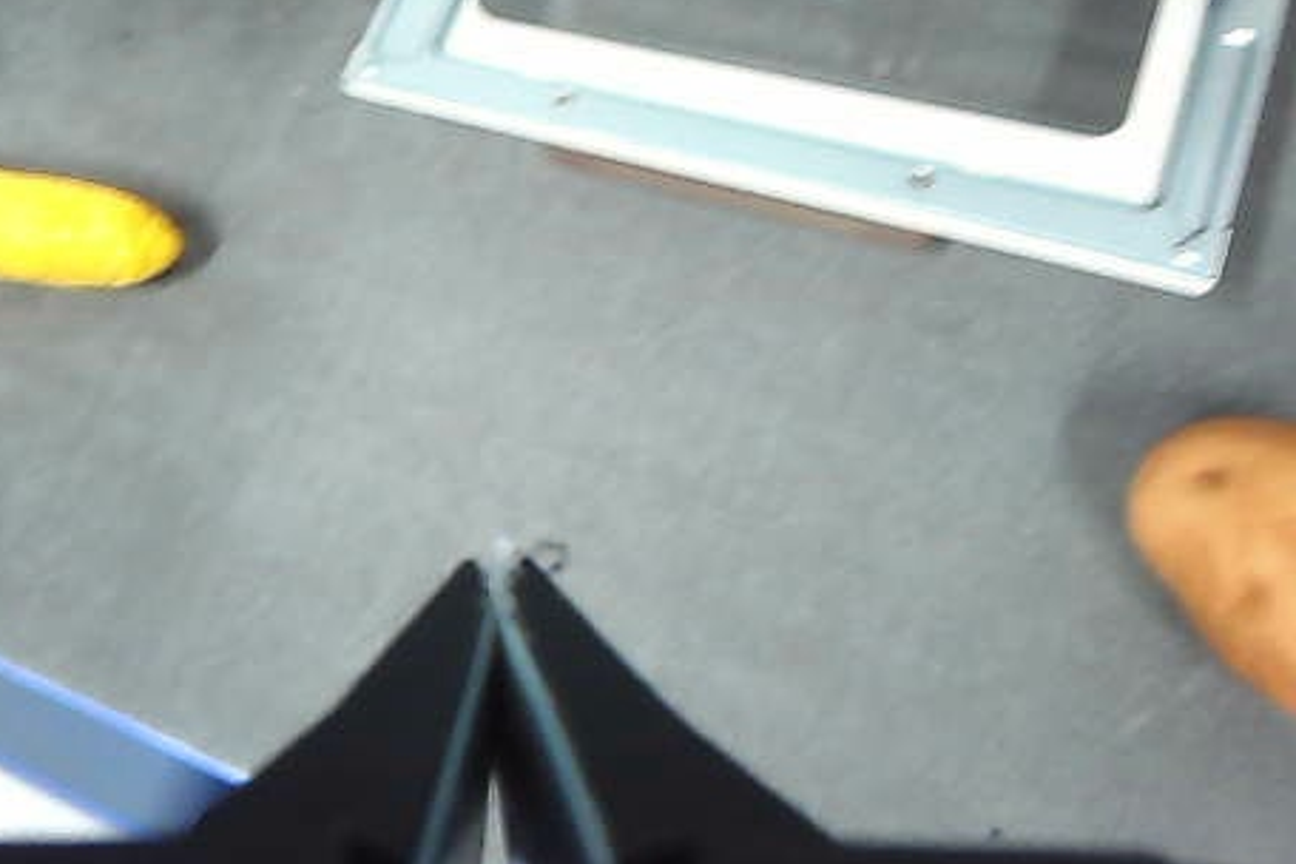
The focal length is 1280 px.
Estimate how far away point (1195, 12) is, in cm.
40.3
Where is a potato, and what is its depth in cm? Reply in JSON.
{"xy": [1274, 569], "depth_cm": 32.8}
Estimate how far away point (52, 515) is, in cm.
48.4
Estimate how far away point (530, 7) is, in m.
0.51
